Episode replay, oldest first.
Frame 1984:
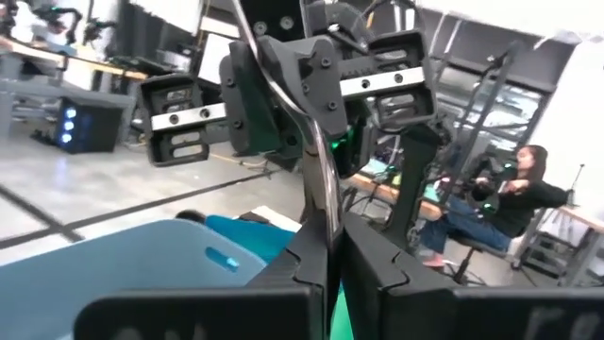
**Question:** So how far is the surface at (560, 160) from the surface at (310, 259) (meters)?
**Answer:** Somewhere around 5.20 m.

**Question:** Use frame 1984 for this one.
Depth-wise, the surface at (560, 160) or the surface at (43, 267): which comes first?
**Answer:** The surface at (43, 267) is nearer the lens.

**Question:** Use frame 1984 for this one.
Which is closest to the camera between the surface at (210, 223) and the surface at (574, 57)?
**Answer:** The surface at (210, 223) is closest.

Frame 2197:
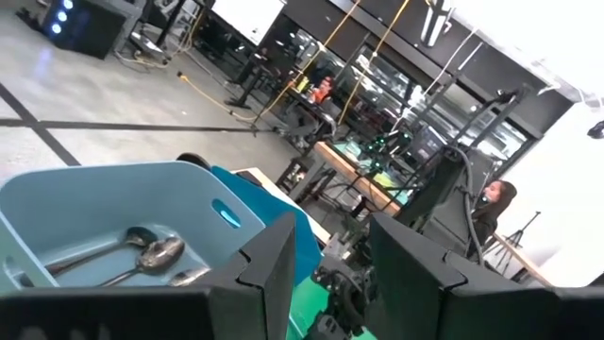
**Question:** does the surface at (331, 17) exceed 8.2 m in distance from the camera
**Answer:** Nope.

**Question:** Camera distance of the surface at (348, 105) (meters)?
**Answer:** The camera is 4.57 m from the surface at (348, 105).

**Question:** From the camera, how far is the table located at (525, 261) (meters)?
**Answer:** About 3.31 m from the camera.

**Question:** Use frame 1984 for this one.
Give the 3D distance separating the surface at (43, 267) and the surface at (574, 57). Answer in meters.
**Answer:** 5.40 m

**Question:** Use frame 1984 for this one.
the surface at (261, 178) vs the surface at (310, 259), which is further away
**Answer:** I think the surface at (261, 178).

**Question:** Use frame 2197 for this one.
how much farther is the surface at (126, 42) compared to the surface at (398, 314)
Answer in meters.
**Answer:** About 3.25 m.

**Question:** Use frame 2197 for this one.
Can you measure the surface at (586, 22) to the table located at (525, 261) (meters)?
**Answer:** Just about 2.47 m.

